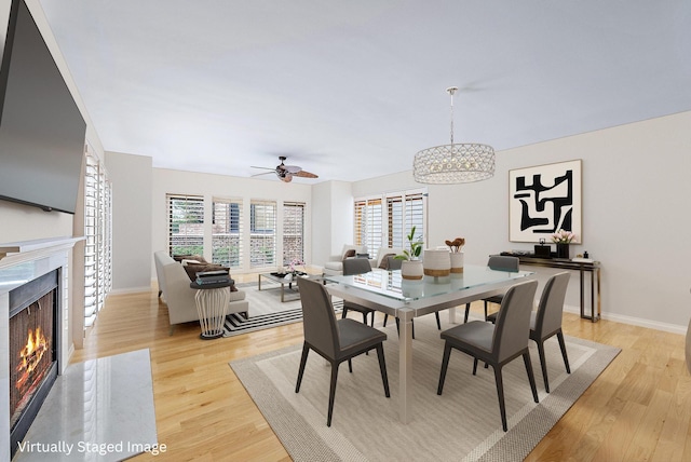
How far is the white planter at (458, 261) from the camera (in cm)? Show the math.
Opposite edges: (457, 251), (457, 273)
Real size ≈ 22.1 cm
Size in pixels = 273 − 251 = 22 px
Focal length ≈ 290 px
Distance = focal length × real size ÷ size in pixels = 290 × 22.1 ÷ 22 = 291.3 cm
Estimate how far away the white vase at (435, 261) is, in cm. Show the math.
Opposite edges: (422, 262), (451, 262)
Real size ≈ 26.2 cm
Size in pixels = 451 − 422 = 29 px
Distance = focal length × real size ÷ size in pixels = 290 × 26.2 ÷ 29 = 262.0 cm
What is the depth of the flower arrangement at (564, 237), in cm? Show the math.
Opposite edges: (551, 236), (575, 236)
Real size ≈ 31.9 cm
Size in pixels = 575 − 551 = 24 px
Distance = focal length × real size ÷ size in pixels = 290 × 31.9 ÷ 24 = 385.5 cm
